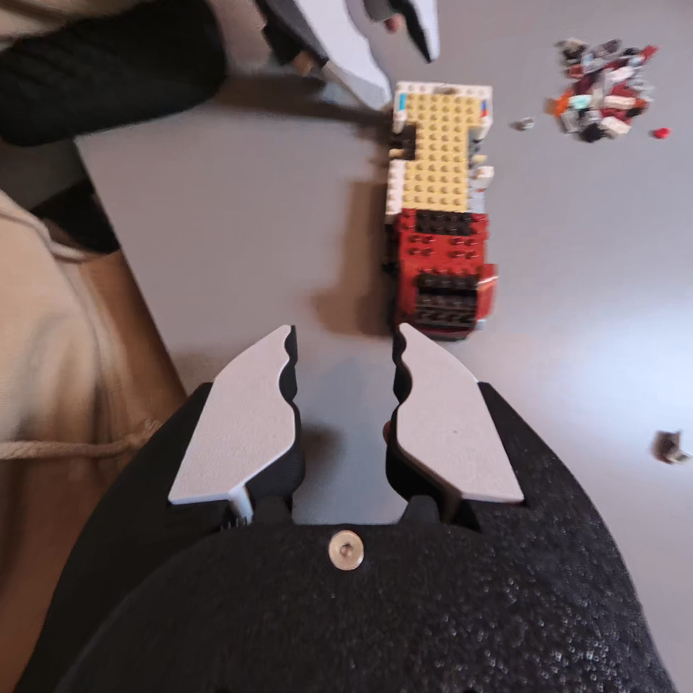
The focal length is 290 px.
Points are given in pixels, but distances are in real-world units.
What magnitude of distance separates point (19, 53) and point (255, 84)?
0.539 feet

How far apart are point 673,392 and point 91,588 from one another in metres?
0.27

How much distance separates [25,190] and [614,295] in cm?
52.3

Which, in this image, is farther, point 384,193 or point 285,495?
point 384,193

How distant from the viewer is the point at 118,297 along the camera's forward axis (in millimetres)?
211

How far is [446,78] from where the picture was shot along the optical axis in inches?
8.98

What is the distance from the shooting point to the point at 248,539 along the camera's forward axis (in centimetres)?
5.1

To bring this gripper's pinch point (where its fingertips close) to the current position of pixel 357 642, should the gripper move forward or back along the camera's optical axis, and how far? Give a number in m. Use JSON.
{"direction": "back", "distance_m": 0.104}

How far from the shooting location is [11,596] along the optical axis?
13.9 centimetres

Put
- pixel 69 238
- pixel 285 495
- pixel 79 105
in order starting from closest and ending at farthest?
pixel 285 495, pixel 79 105, pixel 69 238

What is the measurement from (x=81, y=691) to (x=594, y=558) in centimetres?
7.9

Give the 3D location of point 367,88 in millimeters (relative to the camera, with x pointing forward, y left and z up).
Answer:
(195, -14, 173)

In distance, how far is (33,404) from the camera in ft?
0.46

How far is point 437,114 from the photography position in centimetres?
19.6

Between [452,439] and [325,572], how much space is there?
0.139ft

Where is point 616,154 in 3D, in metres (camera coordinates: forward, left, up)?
(0.211, -0.196, 0.139)

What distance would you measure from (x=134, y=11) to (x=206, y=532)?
0.35m

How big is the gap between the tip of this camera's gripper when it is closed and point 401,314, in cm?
3.7

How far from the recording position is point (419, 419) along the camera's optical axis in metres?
0.08

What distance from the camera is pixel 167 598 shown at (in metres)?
0.04

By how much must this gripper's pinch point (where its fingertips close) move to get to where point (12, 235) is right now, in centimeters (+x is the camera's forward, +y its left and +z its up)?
(0.9, 17.5, 5.0)

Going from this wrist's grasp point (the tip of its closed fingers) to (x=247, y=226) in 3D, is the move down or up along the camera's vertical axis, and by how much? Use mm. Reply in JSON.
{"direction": "up", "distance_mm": 74}

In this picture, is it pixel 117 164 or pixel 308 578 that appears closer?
pixel 308 578

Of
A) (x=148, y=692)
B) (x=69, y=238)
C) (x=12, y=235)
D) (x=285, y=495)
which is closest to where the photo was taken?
(x=148, y=692)

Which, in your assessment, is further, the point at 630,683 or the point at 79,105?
the point at 79,105

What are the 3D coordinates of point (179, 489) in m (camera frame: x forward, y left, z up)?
(0.063, 0.036, -0.031)

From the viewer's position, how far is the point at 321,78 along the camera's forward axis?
229 mm
